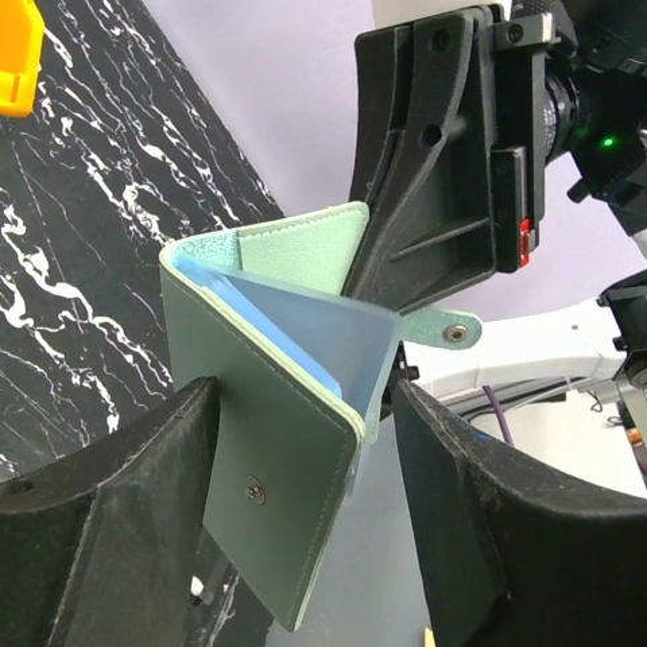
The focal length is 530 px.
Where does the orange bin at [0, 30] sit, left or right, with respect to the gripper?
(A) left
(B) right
A
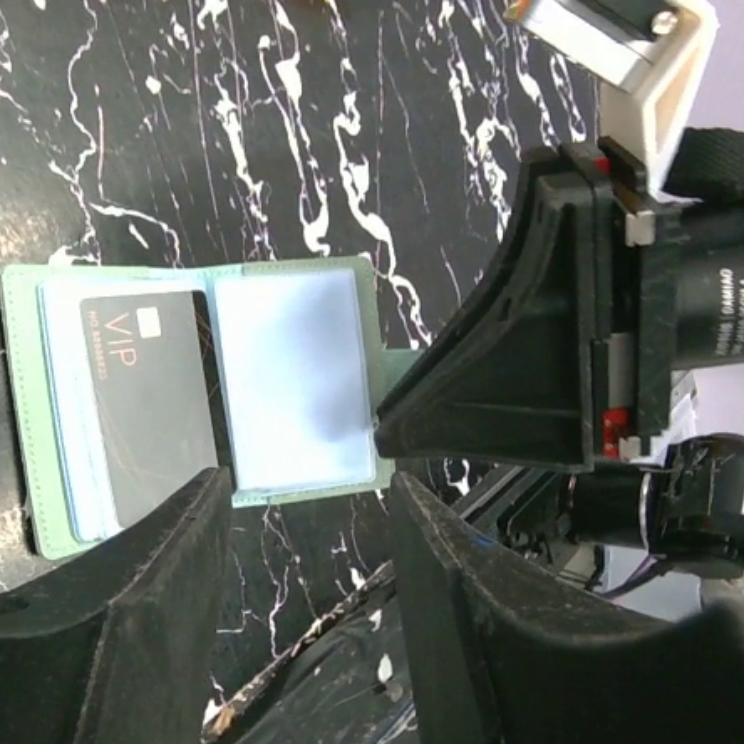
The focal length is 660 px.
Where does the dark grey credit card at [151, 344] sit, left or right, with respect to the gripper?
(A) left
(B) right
A
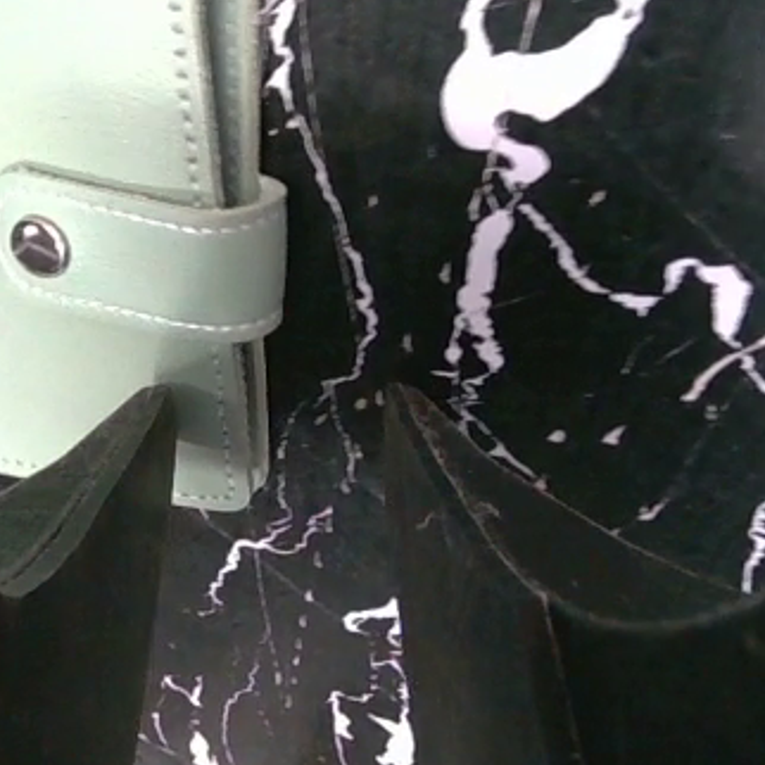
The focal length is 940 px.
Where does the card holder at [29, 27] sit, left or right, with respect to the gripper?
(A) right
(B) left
B
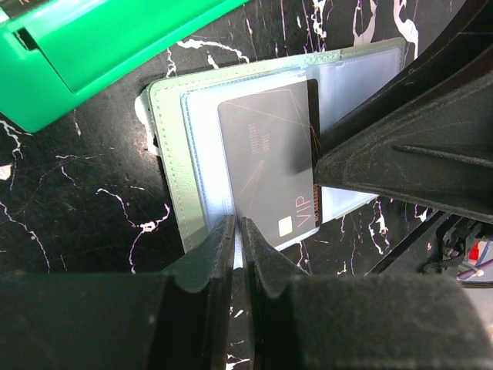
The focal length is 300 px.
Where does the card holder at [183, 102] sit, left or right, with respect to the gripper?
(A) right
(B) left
B
